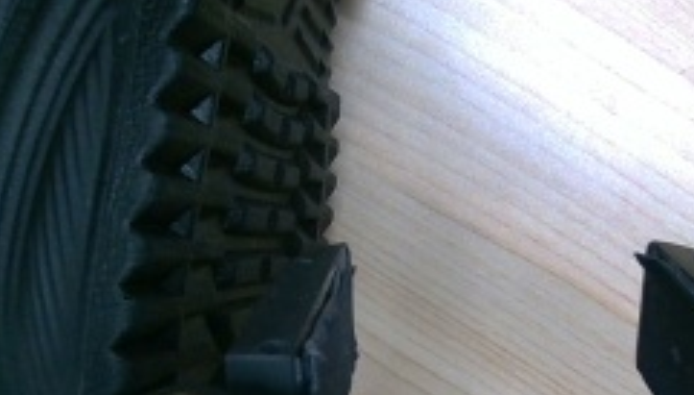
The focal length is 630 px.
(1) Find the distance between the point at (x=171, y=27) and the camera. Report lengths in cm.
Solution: 10.2 centimetres
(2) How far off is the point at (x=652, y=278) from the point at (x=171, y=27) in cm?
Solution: 8.3 centimetres
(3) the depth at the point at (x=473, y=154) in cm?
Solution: 18.2 centimetres
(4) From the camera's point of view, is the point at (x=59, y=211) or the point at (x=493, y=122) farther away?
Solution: the point at (x=493, y=122)
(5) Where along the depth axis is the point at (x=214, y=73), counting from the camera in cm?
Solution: 10.9 centimetres
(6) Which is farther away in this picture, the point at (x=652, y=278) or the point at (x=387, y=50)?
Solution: the point at (x=387, y=50)
